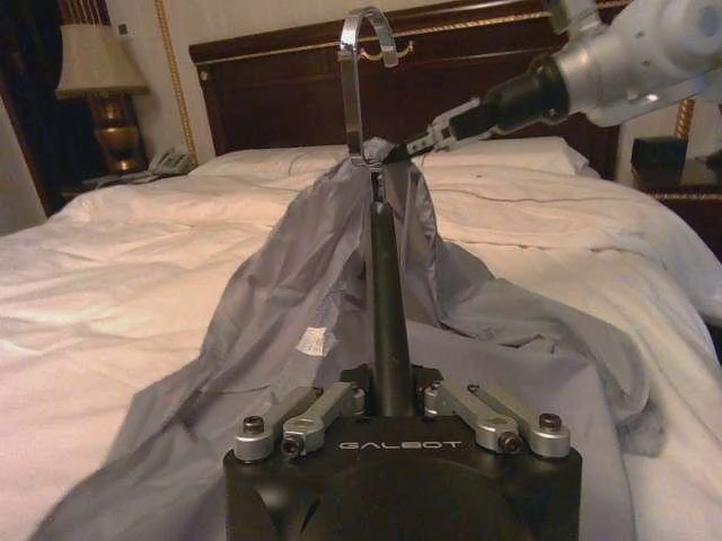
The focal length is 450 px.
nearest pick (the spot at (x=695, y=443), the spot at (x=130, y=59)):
spot at (x=695, y=443)
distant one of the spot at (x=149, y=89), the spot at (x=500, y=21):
spot at (x=149, y=89)
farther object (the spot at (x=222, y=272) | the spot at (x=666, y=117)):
spot at (x=666, y=117)
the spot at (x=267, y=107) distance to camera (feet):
7.2
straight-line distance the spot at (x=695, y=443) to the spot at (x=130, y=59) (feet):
9.7
